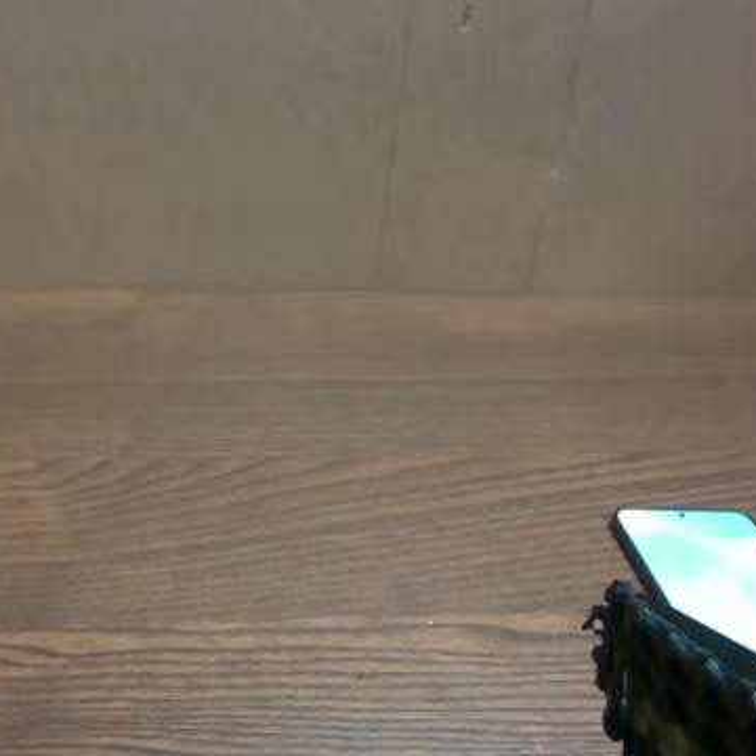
Is the phone beyond where the jaws end up after a 8 cm advance along their pointing direction? True or false? True.
Say whether the phone is left of the gripper. True or false? False.
